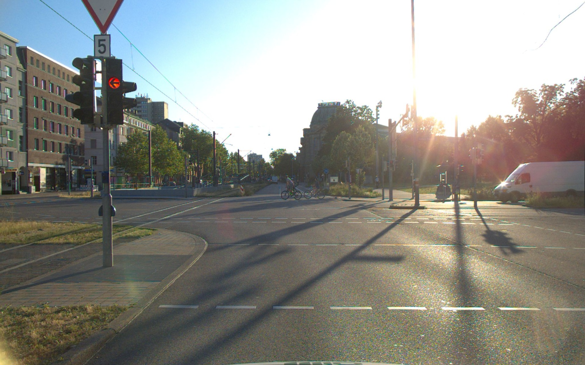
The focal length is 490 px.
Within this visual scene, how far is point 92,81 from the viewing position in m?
8.33

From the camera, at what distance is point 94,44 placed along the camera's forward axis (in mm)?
8315

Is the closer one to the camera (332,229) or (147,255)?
(147,255)

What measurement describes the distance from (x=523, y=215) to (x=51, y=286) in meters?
19.8

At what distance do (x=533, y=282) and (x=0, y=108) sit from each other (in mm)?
73853

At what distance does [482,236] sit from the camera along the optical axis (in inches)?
546

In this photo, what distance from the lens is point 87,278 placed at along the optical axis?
7.65 meters

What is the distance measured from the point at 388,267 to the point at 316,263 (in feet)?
4.29

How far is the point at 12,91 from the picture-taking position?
69.2 m

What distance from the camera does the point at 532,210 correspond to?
24416mm

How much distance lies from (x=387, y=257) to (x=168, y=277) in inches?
173

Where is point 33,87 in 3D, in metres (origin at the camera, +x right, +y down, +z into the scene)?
(-39.98, -13.29, 74.60)

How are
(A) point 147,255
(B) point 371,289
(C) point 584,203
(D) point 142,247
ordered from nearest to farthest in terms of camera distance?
(B) point 371,289 < (A) point 147,255 < (D) point 142,247 < (C) point 584,203

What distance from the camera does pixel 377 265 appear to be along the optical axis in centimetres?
905

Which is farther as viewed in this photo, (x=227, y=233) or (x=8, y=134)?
(x=8, y=134)

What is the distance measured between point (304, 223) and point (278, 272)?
959 cm

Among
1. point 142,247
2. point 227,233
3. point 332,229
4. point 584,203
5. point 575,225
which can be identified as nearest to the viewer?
point 142,247

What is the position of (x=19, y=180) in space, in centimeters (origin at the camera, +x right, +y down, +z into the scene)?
(-3989, 18, 7072)

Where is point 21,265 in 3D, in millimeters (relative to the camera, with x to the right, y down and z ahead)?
(-5155, 1538, 9201)

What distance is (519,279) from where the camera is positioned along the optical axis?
7754 millimetres

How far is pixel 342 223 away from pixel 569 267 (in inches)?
358

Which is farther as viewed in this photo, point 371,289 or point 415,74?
point 415,74

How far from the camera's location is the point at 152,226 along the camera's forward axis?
16923 mm
